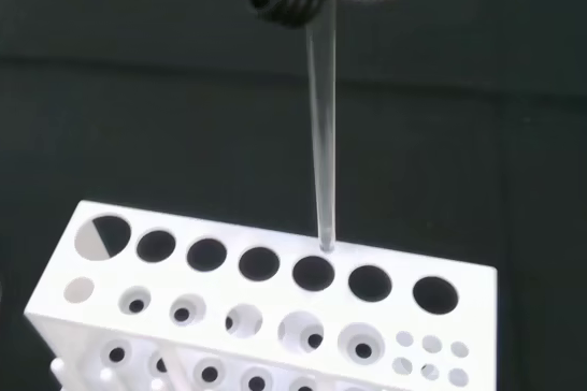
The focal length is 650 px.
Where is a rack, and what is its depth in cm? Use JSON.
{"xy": [266, 309], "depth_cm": 32.6}
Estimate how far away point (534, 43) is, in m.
0.57
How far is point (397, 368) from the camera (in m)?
0.30
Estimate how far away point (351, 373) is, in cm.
30.1
